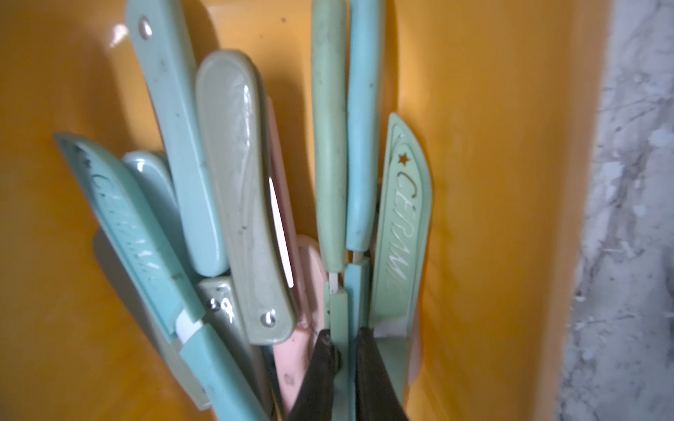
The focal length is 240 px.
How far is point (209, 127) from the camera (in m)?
0.074
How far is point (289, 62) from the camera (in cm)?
9.2
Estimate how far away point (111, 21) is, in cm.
8.5
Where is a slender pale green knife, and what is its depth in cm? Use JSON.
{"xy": [405, 204], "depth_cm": 8.6}
